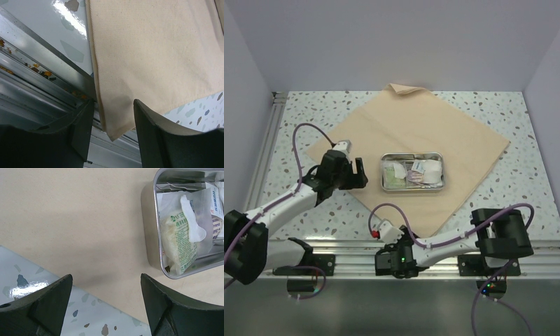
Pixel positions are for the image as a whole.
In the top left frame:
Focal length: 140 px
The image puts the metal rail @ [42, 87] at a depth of 4.5 inches.
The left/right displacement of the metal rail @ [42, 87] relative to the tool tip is 2.3 inches to the left.
